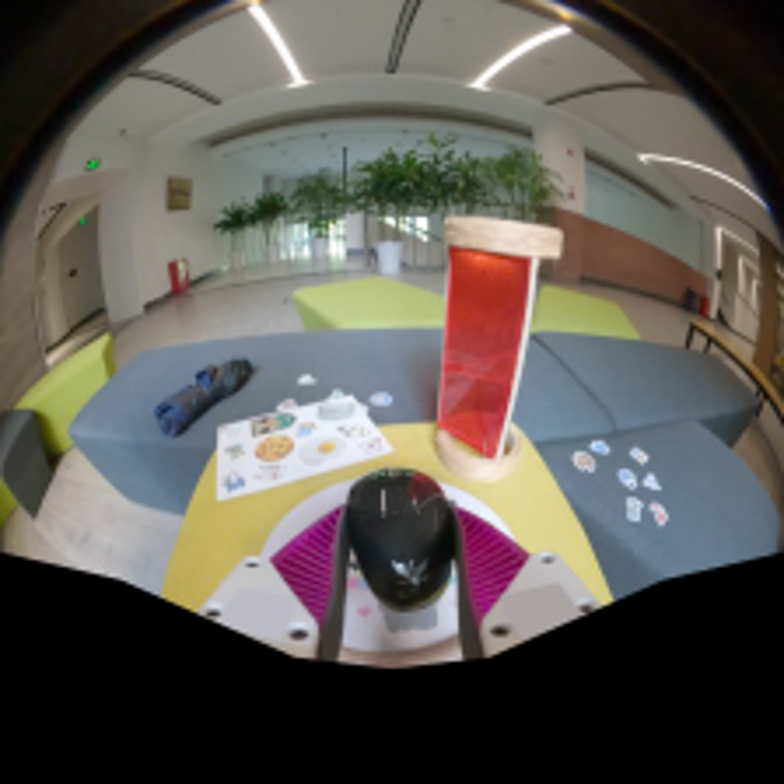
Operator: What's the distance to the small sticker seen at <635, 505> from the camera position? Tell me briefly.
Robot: The small sticker seen at <635, 505> sits about 29.4 cm away.
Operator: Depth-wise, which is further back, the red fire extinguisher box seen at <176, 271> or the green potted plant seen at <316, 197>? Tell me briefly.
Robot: That would be the green potted plant.
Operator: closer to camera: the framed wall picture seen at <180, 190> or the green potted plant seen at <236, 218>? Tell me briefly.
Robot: The framed wall picture is the nearer one.
